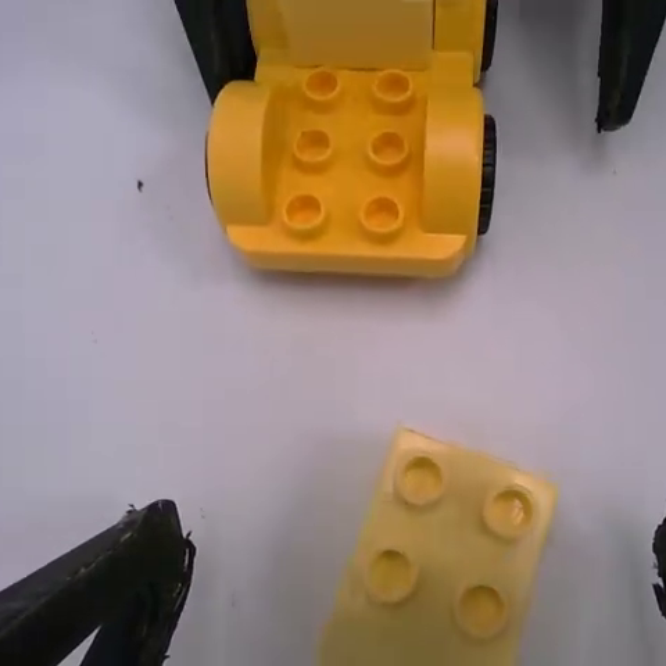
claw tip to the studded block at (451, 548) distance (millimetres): 7
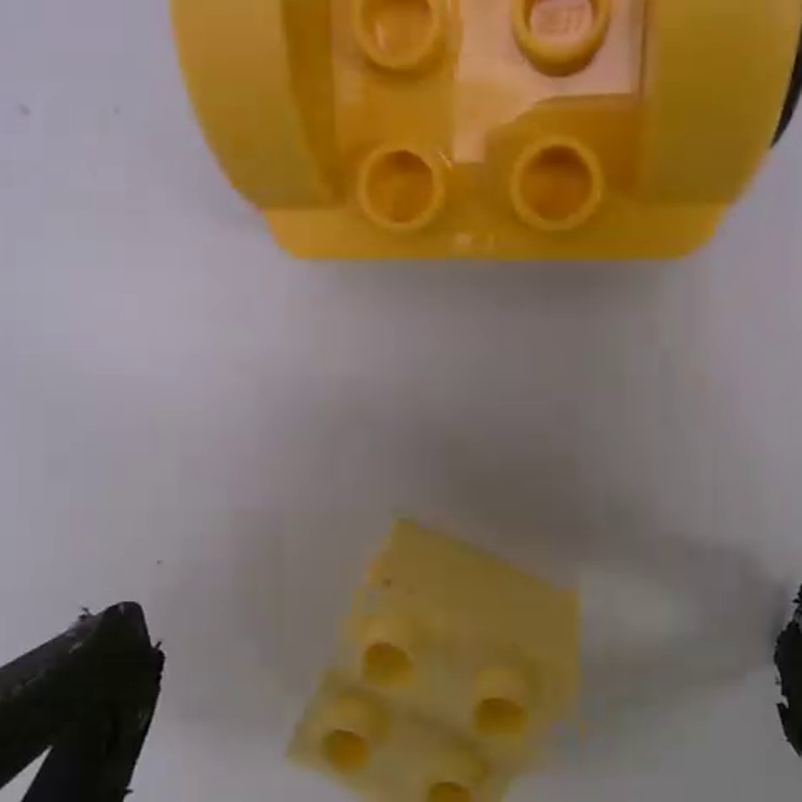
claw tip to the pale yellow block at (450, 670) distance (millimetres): 6
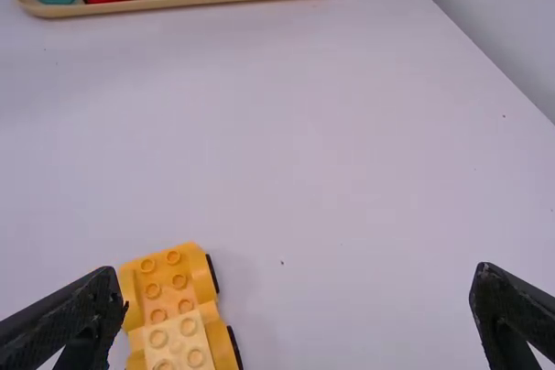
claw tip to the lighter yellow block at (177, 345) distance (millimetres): 127
